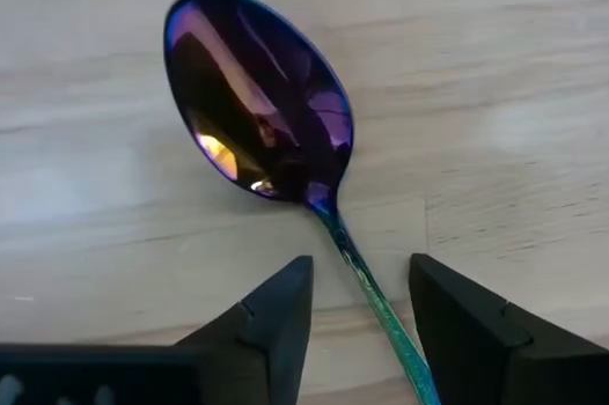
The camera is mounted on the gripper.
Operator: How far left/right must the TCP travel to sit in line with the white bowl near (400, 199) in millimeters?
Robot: I don't see the white bowl anywhere in the frame.
